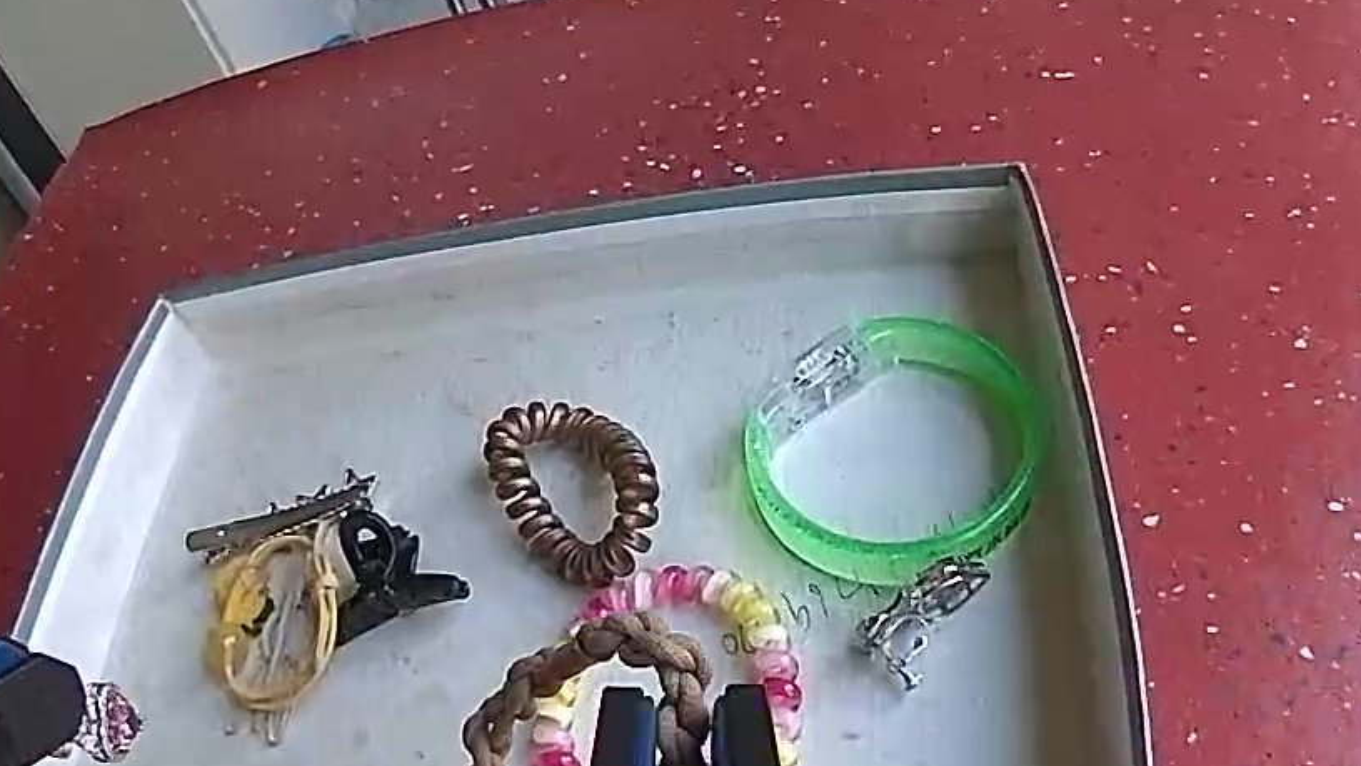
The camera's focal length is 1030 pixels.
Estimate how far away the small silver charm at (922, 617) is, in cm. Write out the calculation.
Physical size ≈ 3.1 cm
Endpoints: (882, 661), (976, 559)
Size in pixels = sqrt((976 - 882)^2 + (661 - 559)^2) = 139 px
Depth = focal length * physical size / size in pixels = 1030 * 3.1 / 139 = 23.0 cm
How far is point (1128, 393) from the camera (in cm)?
25.6
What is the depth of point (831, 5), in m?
0.397
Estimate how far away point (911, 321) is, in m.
0.263
